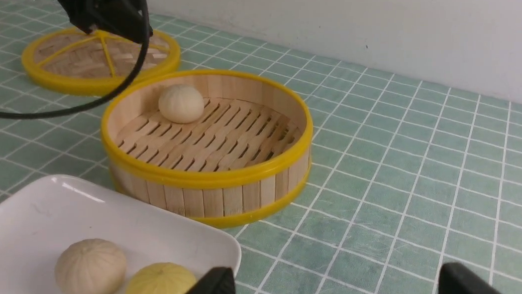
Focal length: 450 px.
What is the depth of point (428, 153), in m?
0.593
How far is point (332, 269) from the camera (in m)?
0.424
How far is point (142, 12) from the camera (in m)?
0.373
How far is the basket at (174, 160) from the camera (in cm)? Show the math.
Actual span ≈ 20.7 cm
Edges: (102, 141), (310, 154)
Span in the image = √((310 − 102)² + (154 − 141)²) = 208 px
Depth = focal length × actual span / span in the image = 450 × 20.7 / 208 = 44.8 cm
